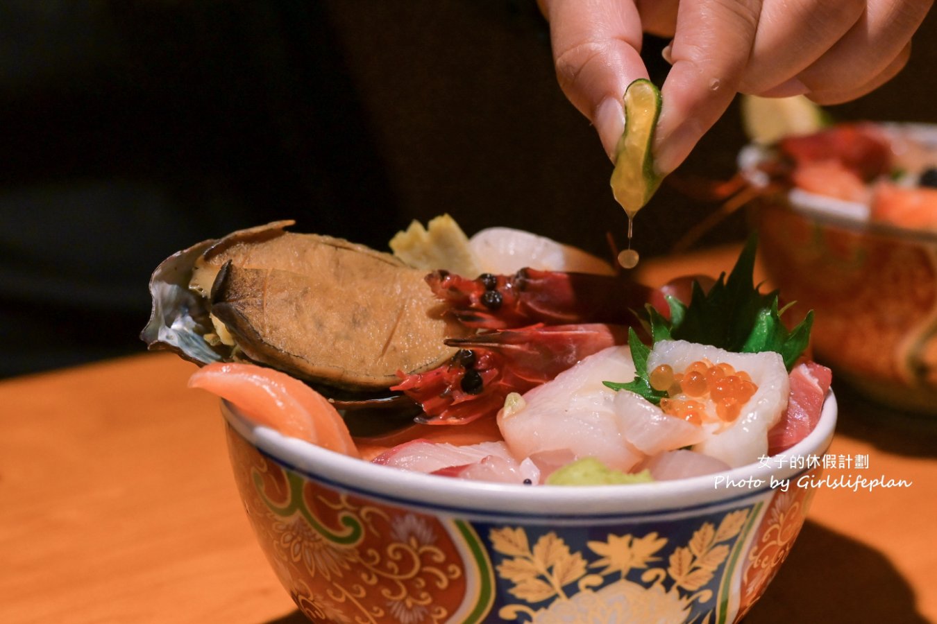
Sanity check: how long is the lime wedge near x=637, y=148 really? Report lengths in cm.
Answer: around 3.1 centimetres
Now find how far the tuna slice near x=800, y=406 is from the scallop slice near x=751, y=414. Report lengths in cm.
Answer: around 2.0 centimetres
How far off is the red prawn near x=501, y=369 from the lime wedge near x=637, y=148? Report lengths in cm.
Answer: around 7.1 centimetres
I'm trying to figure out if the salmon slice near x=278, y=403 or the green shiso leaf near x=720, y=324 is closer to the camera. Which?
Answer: the salmon slice
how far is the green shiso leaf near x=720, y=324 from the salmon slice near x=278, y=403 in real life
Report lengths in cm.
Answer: around 12.2 centimetres
